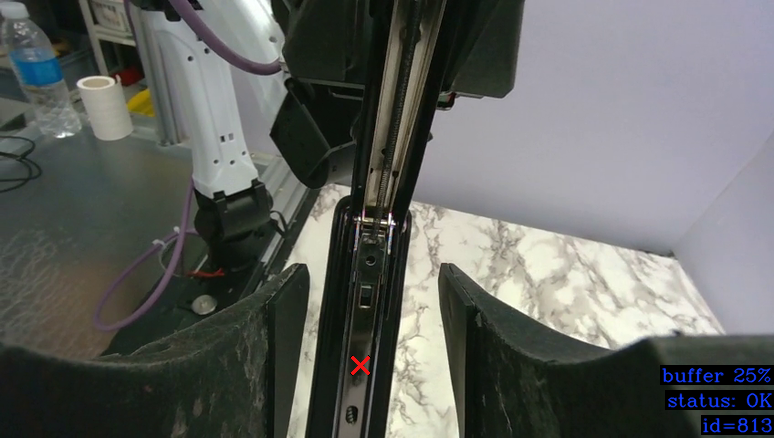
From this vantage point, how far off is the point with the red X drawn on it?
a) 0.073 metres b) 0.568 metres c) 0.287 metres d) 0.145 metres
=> d
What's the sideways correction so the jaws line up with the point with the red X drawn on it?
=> Left by 0.005 metres
